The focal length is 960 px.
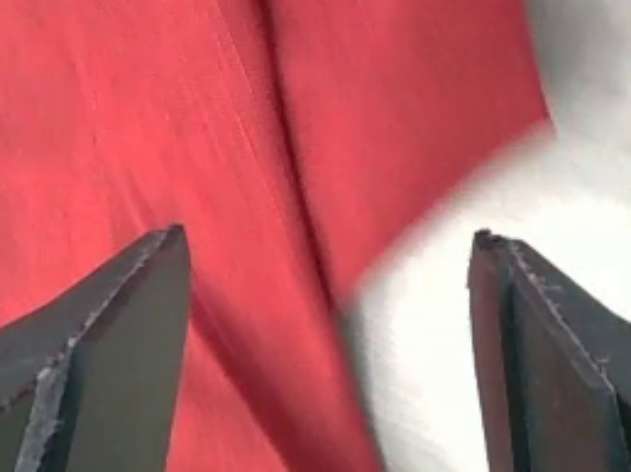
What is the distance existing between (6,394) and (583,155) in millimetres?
194

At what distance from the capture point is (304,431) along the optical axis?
0.283 m

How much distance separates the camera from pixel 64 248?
0.964ft

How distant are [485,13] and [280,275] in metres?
0.092

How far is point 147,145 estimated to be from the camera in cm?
25.8

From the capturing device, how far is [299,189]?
0.842 feet

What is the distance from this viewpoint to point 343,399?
0.279m

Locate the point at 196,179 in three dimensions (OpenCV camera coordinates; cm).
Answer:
(-3.2, -1.5, 25.8)

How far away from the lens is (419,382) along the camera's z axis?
0.283 m

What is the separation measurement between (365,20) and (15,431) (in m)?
0.169

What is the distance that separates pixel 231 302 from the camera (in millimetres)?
273

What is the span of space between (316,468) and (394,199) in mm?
85

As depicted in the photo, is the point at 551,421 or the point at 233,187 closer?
the point at 551,421

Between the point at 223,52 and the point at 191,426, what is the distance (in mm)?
118

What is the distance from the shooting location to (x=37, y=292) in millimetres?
300

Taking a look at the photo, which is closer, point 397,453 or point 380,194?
point 380,194

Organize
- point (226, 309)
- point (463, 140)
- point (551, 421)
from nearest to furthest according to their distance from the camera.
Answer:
point (551, 421) < point (463, 140) < point (226, 309)

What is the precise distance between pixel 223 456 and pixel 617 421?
0.230 m

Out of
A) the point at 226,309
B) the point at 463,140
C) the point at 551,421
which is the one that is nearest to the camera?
the point at 551,421

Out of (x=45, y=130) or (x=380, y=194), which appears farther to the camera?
(x=45, y=130)

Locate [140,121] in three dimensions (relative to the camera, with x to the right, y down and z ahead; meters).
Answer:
(-0.047, -0.031, 0.256)

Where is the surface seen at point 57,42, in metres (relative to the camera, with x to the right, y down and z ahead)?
(-0.075, -0.056, 0.276)

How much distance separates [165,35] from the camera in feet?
0.801
